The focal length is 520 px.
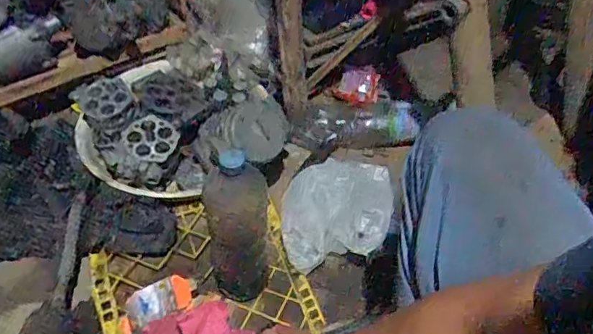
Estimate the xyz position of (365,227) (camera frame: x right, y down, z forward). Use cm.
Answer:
(11.4, 10.0, 84.4)

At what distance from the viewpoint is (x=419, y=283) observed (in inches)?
21.32

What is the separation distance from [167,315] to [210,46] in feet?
1.71

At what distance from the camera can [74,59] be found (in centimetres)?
105.4

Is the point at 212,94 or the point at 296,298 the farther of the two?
the point at 212,94

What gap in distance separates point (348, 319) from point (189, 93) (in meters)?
0.51

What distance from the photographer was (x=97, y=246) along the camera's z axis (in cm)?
86.7

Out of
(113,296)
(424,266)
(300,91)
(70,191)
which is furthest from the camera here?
(300,91)

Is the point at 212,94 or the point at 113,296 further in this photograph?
the point at 212,94

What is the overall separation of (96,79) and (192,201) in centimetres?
30.6

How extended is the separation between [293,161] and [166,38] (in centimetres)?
35.1

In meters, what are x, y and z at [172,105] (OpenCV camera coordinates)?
(-0.222, -0.110, 0.961)

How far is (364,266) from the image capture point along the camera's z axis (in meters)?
0.82

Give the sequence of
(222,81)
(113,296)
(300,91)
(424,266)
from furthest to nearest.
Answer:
(300,91) → (222,81) → (113,296) → (424,266)

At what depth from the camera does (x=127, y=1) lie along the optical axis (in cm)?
96.6

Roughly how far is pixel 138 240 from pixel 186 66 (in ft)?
1.28

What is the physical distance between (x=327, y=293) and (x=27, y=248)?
19.48 inches

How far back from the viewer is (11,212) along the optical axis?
2.892 feet

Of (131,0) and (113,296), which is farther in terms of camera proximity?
(131,0)

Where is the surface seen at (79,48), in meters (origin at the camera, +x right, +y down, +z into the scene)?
(-0.416, -0.226, 1.043)

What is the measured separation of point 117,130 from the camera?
0.95m

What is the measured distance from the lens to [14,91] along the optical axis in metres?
1.00

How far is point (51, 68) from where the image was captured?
99.9cm
